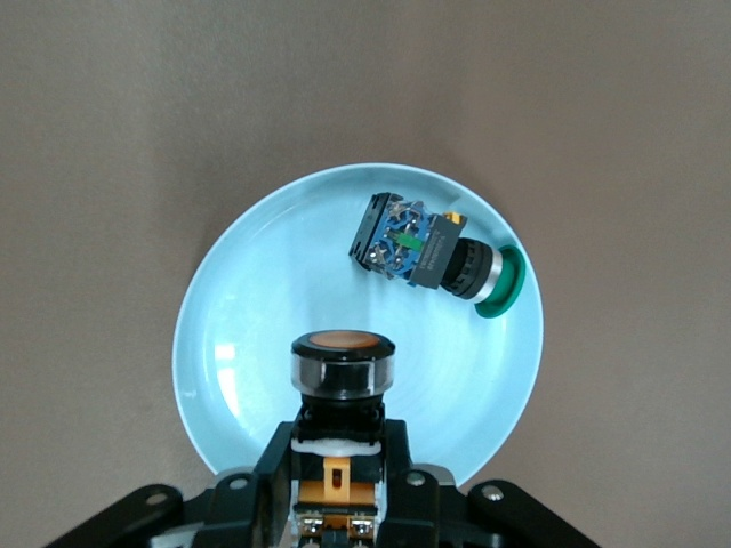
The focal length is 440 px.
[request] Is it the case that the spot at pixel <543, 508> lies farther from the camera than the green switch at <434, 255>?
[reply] No
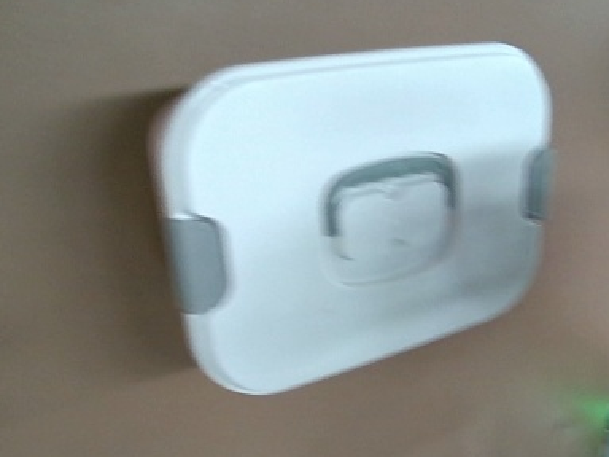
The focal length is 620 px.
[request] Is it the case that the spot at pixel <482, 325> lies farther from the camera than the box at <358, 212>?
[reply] Yes
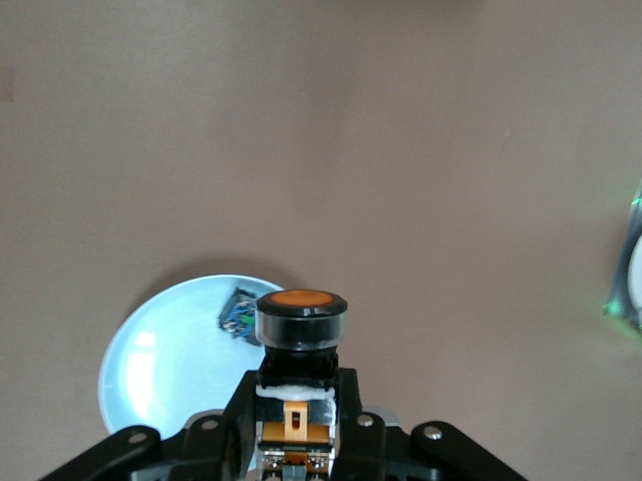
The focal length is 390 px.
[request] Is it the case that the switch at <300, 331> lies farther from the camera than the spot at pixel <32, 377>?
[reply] No
